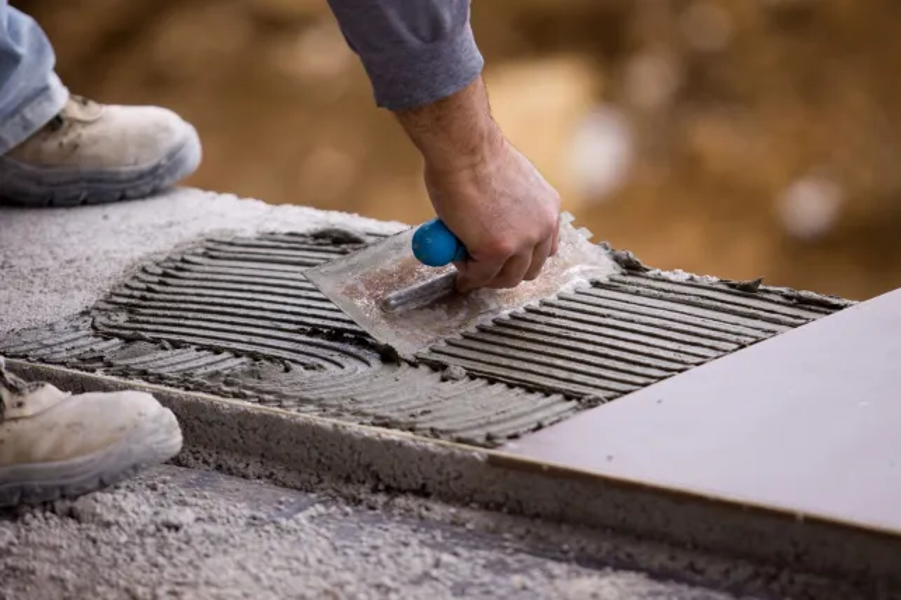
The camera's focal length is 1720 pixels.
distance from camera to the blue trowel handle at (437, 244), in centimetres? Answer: In this image, the depth of the blue trowel handle at (437, 244) is roughly 136.0 cm.
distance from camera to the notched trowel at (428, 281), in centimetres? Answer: In this image, the depth of the notched trowel at (428, 281) is roughly 142.9 cm.
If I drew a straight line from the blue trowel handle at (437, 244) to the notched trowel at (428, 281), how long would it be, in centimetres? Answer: Between the blue trowel handle at (437, 244) and the notched trowel at (428, 281), the distance is 7.5 cm.
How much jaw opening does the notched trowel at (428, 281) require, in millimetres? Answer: The breadth of the notched trowel at (428, 281) is about 98 mm.
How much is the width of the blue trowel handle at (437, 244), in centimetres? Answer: In reality, the blue trowel handle at (437, 244) is 3.3 cm wide.
